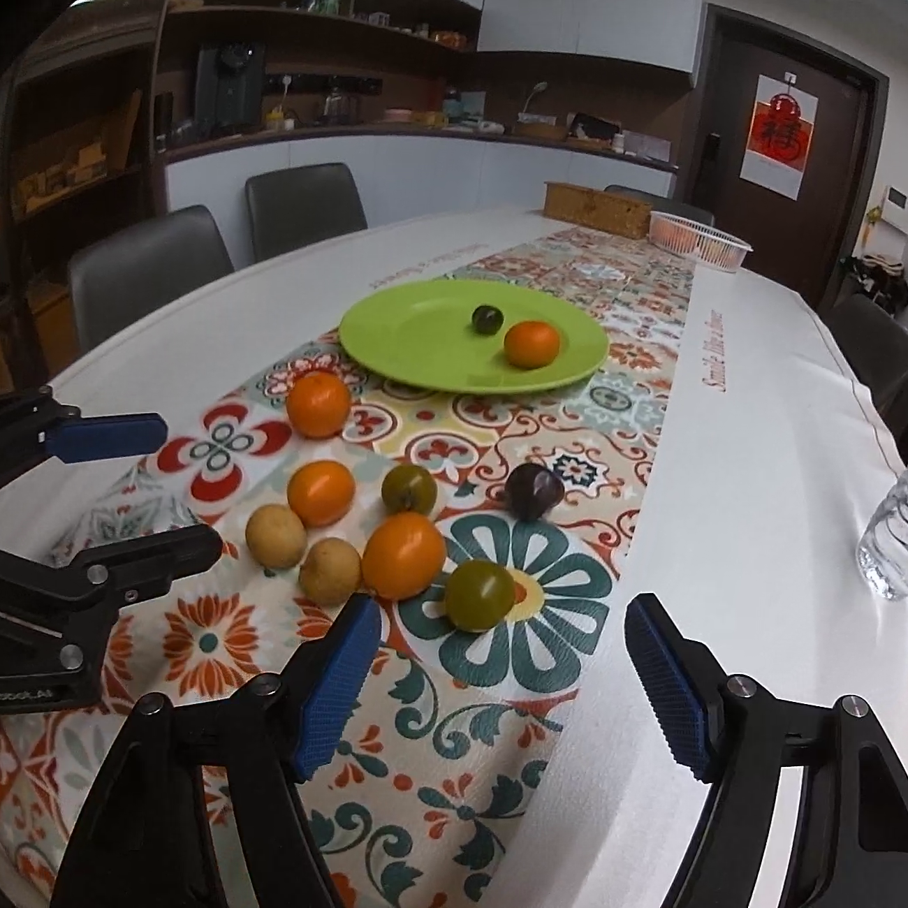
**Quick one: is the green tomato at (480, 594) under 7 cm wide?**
Yes

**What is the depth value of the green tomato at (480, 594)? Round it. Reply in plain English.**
The camera depth at the green tomato at (480, 594) is 16 cm.

